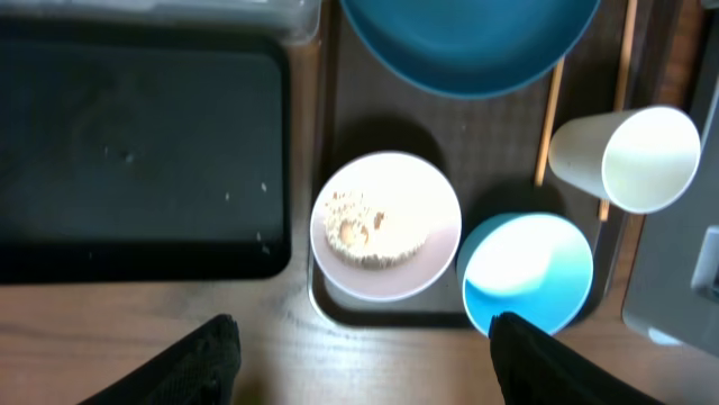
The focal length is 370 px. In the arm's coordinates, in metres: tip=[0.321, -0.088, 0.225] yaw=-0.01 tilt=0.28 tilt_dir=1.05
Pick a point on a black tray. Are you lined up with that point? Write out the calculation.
Black tray: at (146, 108)
Where the gripper would land: (325, 196)
Error right in the image ≈ -0.140 m
Error up in the image ≈ 0.065 m
Image right, in the arm's axes = (cos(yaw), sin(yaw)) = (cos(-0.01), sin(-0.01)) = (1.000, -0.010)
Image up, in the arm's axes = (-sin(yaw), cos(yaw)) = (0.010, 1.000)
Move = error right * image right + error up * image up = -0.140 * (1.000, -0.010) + 0.065 * (0.010, 1.000) = (-0.139, 0.066) m
Target = tip + move = (0.321, -0.088) + (-0.139, 0.066) = (0.182, -0.022) m
Length of the move = sqrt((-0.139)^2 + 0.066^2) = 0.154 m
Lined up (within 0.02 m)? 0.154 >= 0.02, so no
